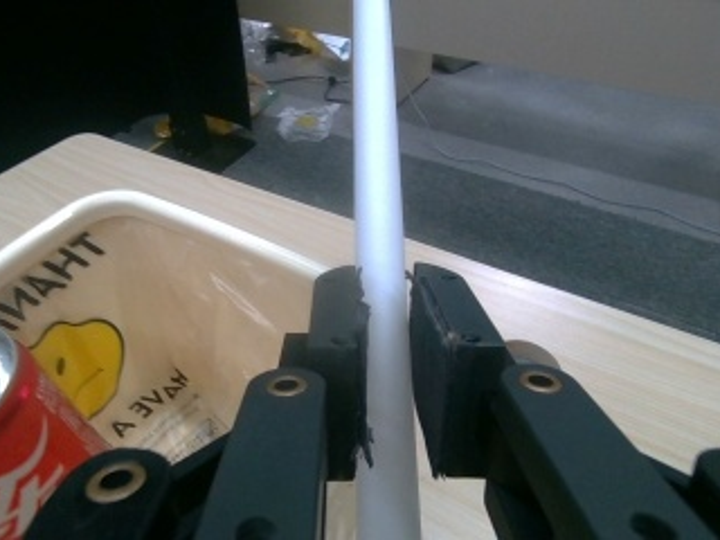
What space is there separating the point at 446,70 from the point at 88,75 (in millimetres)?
1439

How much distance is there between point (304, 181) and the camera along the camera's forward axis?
5.053 ft

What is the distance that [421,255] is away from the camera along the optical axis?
1.338 ft

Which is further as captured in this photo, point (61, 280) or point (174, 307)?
point (174, 307)

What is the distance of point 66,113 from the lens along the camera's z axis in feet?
3.971

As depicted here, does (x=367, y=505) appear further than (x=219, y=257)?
No

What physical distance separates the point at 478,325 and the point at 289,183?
1.503 metres

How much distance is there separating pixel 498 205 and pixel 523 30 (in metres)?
0.484

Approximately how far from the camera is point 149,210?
0.212 meters

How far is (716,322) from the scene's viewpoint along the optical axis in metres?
1.160

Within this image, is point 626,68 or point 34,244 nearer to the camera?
point 34,244

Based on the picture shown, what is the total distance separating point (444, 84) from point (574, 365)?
1.900 meters

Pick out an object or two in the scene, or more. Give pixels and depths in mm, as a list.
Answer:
- tub [142, 208]: 212 mm

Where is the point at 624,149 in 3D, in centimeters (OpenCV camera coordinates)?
(88.9, -40.6, 167.9)

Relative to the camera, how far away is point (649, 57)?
1.251 m

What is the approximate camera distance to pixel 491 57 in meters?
1.450

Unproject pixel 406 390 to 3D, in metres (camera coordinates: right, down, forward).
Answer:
(0.008, 0.022, 0.089)

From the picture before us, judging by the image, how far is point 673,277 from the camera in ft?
4.144
